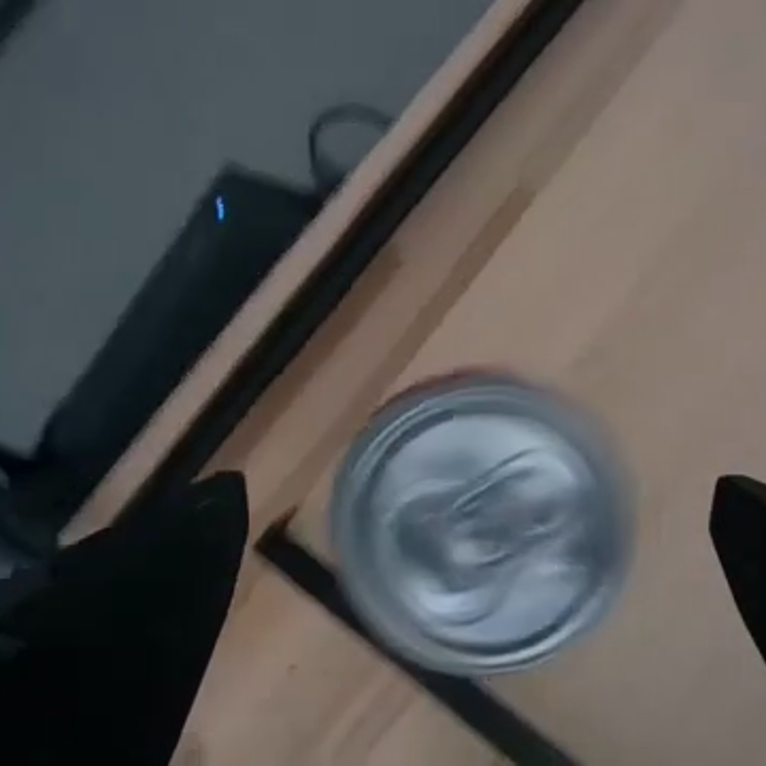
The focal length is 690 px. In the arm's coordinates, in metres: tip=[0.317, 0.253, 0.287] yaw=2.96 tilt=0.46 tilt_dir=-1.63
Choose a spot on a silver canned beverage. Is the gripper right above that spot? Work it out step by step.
Silver canned beverage: pixel (484, 496)
Where the gripper would land: (484, 503)
Error right in the picture ~ 0.000 m
Error up in the picture ~ 0.002 m
Picture right, in the arm's axes = (cos(yaw), sin(yaw)) = (cos(2.96), sin(2.96)) = (-0.984, 0.181)
Picture up, in the arm's axes = (-sin(yaw), cos(yaw)) = (-0.181, -0.984)
Move = error right * picture right + error up * picture up = 0.000 * (-0.984, 0.181) + 0.002 * (-0.181, -0.984) = (0.000, -0.002) m
Target = tip + move = (0.317, 0.253) + (0.000, -0.002) = (0.317, 0.251) m
Length of the move = sqrt(0.000**2 + (-0.002)**2) = 0.002 m
Lined up (within 0.02 m)? 0.002 < 0.02, so yes
